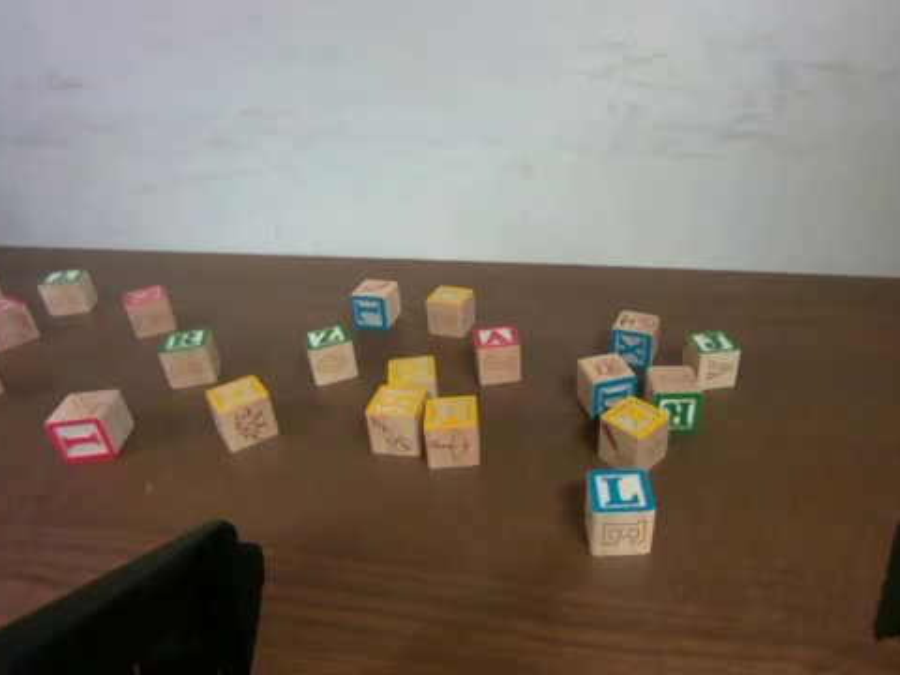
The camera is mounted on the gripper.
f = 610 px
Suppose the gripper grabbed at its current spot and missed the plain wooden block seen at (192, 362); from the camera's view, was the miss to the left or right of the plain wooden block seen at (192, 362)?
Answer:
right
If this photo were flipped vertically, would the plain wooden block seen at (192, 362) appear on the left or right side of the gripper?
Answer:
left
